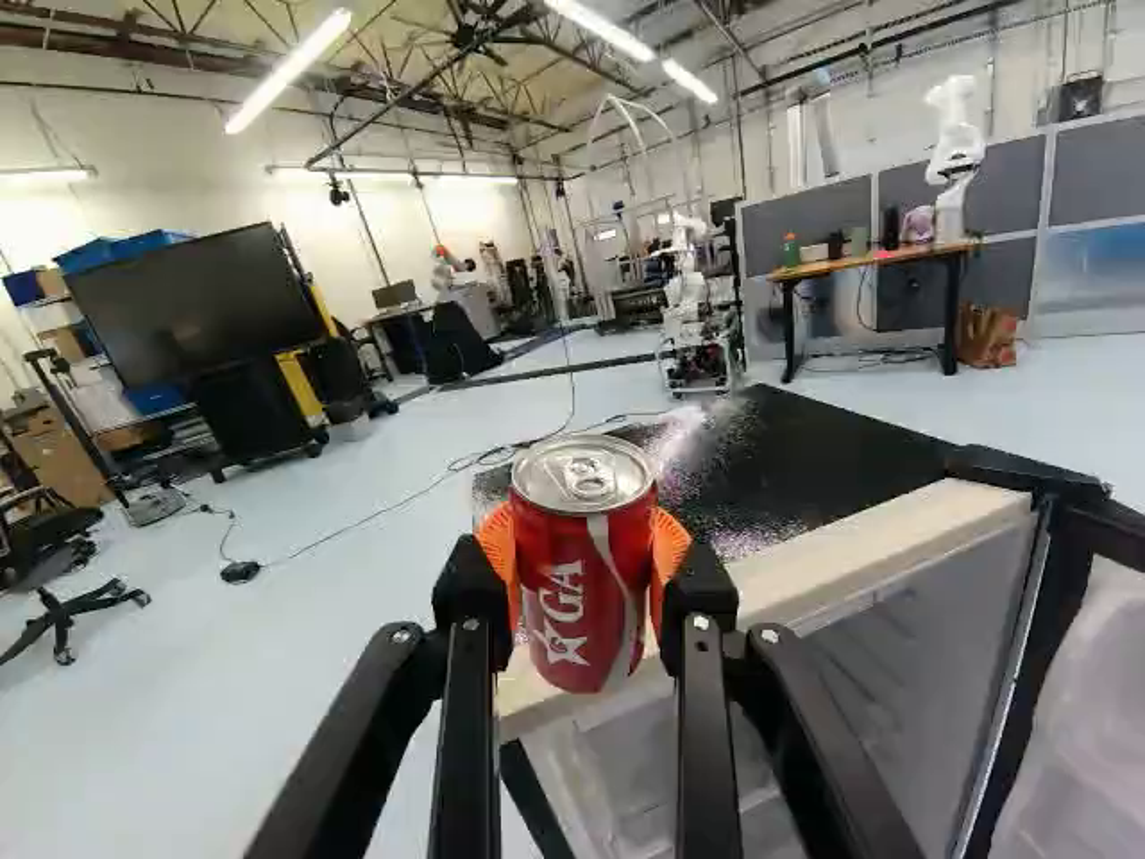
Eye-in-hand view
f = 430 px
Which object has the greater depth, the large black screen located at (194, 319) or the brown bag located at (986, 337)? the large black screen
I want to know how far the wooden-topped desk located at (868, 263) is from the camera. 243 centimetres
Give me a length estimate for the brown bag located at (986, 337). 36 centimetres
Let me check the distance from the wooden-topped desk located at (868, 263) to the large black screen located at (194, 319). 448 centimetres
